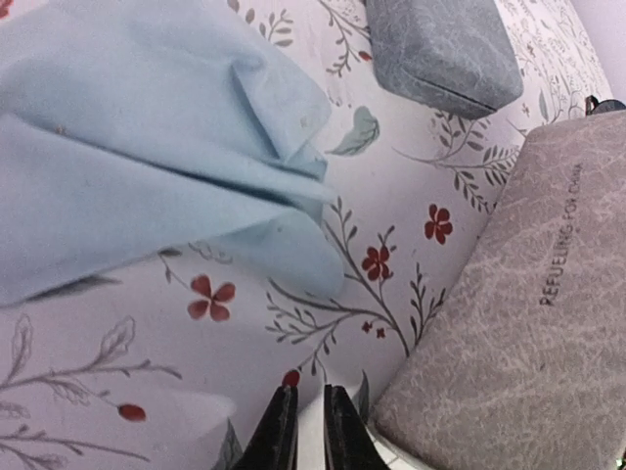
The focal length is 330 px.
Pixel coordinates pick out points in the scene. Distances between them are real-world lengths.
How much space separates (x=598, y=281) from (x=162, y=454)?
5.18 inches

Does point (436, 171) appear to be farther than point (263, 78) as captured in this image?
Yes

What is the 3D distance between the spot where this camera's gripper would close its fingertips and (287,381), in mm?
9

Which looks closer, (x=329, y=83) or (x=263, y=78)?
(x=263, y=78)

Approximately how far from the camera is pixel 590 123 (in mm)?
110

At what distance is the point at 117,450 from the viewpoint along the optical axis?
0.236ft

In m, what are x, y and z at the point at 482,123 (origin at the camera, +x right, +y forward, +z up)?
(0.092, 0.156, 0.057)

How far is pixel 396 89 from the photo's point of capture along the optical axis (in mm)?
124

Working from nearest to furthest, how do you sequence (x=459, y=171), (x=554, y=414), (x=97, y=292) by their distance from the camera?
(x=554, y=414) → (x=97, y=292) → (x=459, y=171)

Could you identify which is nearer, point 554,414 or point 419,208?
point 554,414

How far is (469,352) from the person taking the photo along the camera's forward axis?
8.0 cm

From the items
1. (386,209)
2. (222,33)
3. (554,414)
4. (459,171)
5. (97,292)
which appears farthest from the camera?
(459,171)

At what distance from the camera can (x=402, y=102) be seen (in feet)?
0.432

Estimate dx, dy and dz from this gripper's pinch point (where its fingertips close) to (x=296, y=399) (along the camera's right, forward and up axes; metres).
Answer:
(-0.004, 0.002, -0.001)

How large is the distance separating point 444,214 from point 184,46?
11.9cm

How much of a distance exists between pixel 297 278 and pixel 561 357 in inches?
3.03

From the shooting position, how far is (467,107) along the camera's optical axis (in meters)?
0.133

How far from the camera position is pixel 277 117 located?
9.5 centimetres

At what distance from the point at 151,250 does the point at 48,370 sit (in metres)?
0.048

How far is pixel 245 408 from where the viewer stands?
90mm

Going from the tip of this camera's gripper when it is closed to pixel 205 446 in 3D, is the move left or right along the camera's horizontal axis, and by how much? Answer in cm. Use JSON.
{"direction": "left", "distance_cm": 3.2}

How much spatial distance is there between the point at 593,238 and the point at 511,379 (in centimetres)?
5.0

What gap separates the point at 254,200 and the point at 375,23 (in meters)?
0.098

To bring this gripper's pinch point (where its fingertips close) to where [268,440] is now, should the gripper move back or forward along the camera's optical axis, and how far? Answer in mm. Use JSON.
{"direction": "back", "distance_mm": 30}

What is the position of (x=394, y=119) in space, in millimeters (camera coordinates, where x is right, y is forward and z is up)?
(35, 128, 45)

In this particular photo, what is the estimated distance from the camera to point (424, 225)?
0.127 metres

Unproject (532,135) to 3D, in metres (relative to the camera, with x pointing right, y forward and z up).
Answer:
(0.111, 0.136, 0.047)
